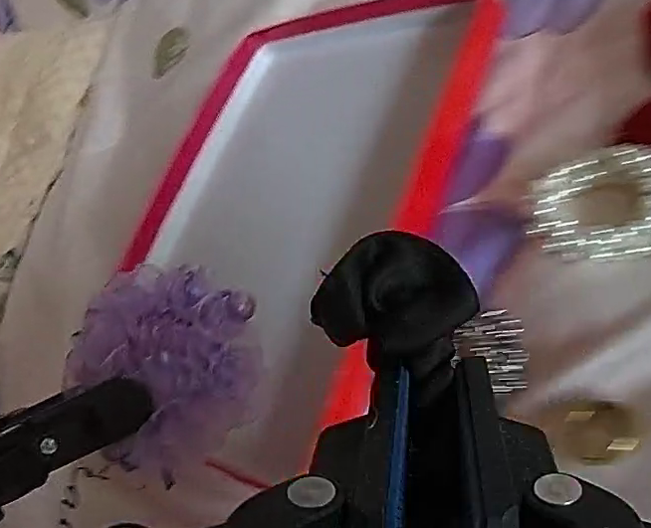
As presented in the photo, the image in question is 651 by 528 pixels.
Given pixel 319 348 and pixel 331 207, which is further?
pixel 331 207

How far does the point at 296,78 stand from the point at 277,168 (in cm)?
8.2

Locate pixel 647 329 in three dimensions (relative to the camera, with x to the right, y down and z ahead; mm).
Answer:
(108, 24, 188)

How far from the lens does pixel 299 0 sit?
44.4cm

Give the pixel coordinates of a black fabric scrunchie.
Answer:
(395, 296)

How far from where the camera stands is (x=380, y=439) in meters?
0.10

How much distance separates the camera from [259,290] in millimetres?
342

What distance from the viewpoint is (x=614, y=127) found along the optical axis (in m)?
0.24

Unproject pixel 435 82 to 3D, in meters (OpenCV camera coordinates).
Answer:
(0.060, -0.102, 0.330)

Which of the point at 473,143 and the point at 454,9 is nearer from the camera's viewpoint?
the point at 473,143

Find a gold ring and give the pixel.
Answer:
(595, 431)

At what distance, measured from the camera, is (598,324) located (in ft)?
0.67

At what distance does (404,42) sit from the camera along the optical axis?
0.36 meters

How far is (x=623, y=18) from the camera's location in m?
0.27

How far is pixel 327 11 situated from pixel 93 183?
0.995 feet

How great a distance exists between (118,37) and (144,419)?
1.900 feet

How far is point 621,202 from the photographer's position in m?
0.21

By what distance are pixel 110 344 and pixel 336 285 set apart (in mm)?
116

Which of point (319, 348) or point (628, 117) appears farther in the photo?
point (319, 348)

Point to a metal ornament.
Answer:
(641,208)
